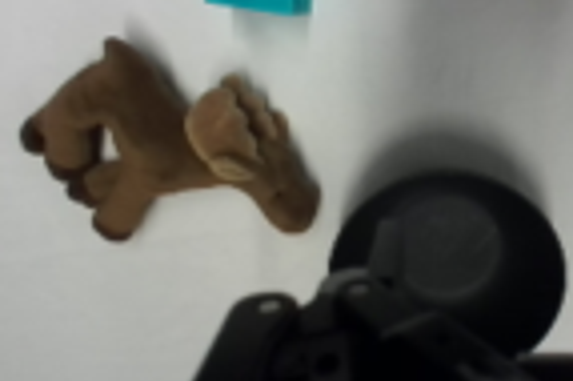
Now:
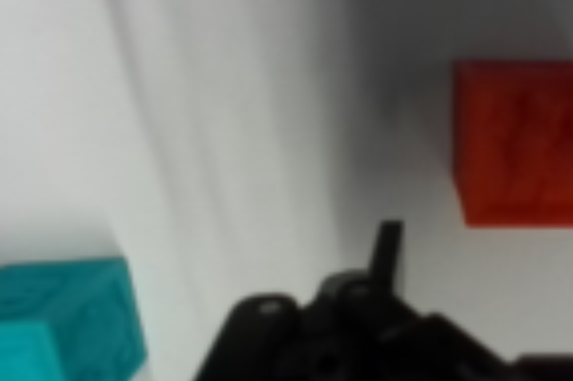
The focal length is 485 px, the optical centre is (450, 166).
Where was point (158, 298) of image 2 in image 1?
out of view
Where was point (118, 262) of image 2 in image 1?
out of view
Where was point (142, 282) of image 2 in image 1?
out of view
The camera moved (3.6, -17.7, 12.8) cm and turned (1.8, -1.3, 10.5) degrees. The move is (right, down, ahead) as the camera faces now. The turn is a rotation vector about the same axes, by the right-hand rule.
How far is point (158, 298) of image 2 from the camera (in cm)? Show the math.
Same point in image 1: out of view, so can't triangulate
Depth ≈ 23.1 cm
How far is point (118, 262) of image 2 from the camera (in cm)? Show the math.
Same point in image 1: out of view, so can't triangulate
Depth ≈ 22.2 cm
